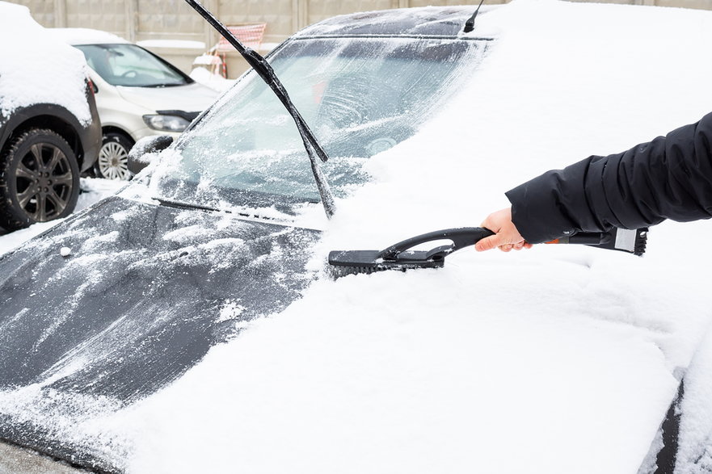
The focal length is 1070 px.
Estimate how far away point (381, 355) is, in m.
1.826
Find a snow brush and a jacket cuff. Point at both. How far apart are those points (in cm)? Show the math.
Snow brush: at (461, 241), depth ≈ 200.3 cm
Jacket cuff: at (540, 209), depth ≈ 189.6 cm
Gap across the image ≈ 14.2 cm
Depth gap = 200.3 - 189.6 = 10.7 cm
Straight-line distance = √(gap across the image² + depth gap²) = √(14.2² + 10.7²) = 17.8 cm
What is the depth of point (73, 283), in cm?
217.6
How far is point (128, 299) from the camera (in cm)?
207.9
